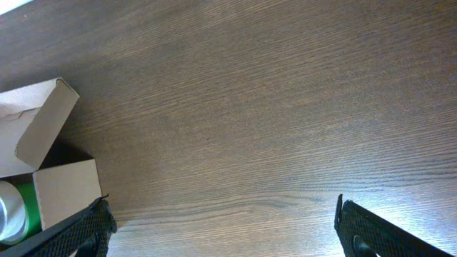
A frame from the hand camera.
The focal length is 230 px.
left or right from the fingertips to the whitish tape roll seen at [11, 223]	left
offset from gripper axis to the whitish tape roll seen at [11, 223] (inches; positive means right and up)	(-12.6, -7.9)
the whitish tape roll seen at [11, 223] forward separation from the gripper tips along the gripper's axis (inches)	7.0
